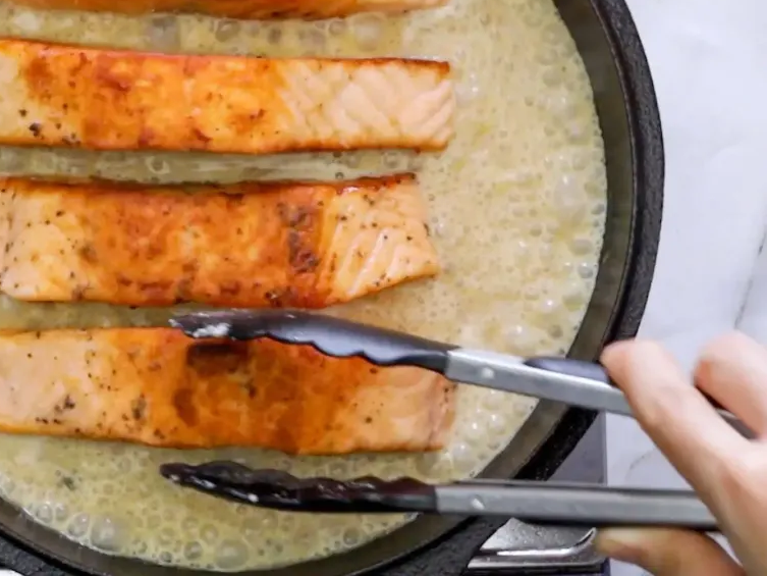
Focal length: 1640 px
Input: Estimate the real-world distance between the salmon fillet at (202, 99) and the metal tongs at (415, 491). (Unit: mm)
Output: Close to 155 millimetres.
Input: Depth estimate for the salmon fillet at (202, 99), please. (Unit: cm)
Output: I'd estimate 55.5 centimetres.
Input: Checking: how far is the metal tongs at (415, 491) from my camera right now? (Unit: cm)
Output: 48.0 centimetres, roughly.
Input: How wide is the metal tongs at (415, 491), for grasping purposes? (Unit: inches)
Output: I'd estimate 1.9 inches.
